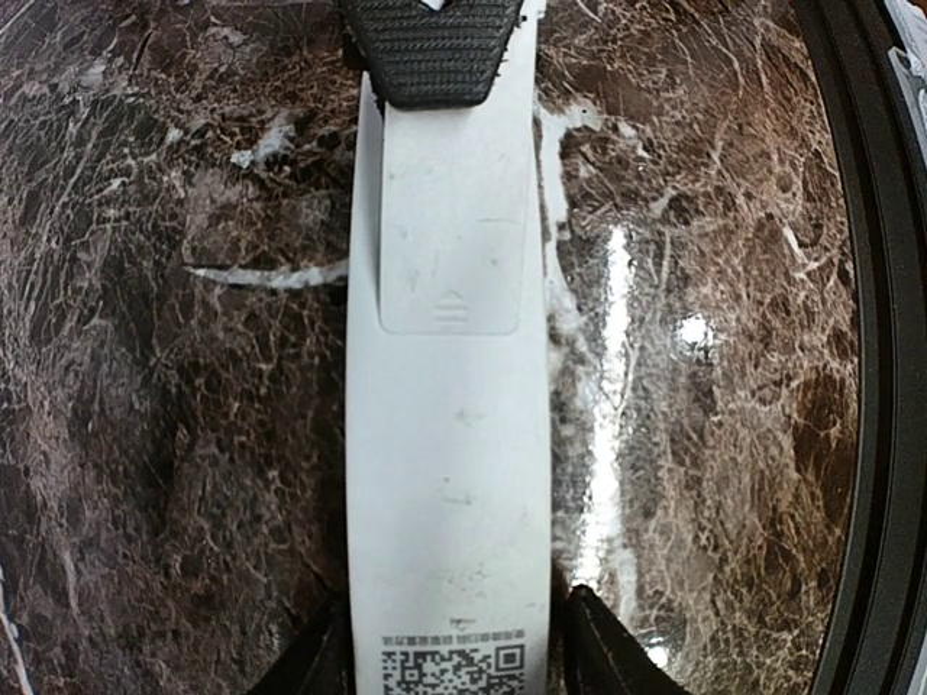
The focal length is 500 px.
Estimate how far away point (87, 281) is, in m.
0.105
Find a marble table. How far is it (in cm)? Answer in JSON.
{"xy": [174, 435], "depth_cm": 10.0}
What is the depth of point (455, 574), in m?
0.078
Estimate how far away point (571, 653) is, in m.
0.086
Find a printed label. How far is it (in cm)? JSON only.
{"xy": [452, 669], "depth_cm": 7.5}
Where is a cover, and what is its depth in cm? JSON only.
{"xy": [452, 216], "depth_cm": 7.8}
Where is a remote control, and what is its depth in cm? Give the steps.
Pixel: (452, 478)
Endpoints: (347, 350), (545, 347)
Size in the image = √((545 − 347)² + (350 − 347)²) = 198 px
Physical size ≈ 3.4 cm
Depth = focal length × physical size / size in the image = 500 × 3.4 / 198 = 8.6 cm
